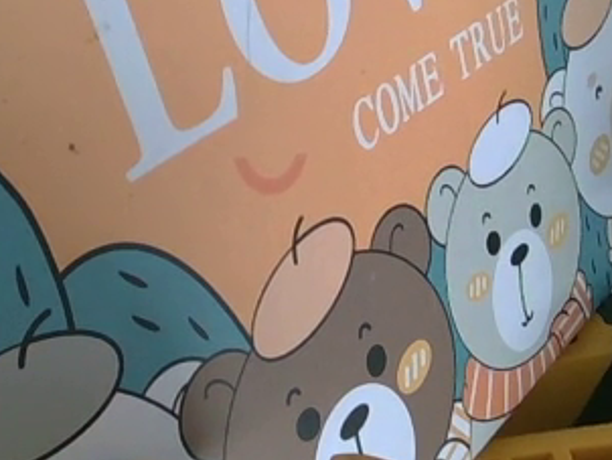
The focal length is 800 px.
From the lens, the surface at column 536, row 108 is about 6 in away.
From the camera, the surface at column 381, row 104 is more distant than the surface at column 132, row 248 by 1 in.
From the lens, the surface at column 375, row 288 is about 5 in away.
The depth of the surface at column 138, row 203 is 3 in.
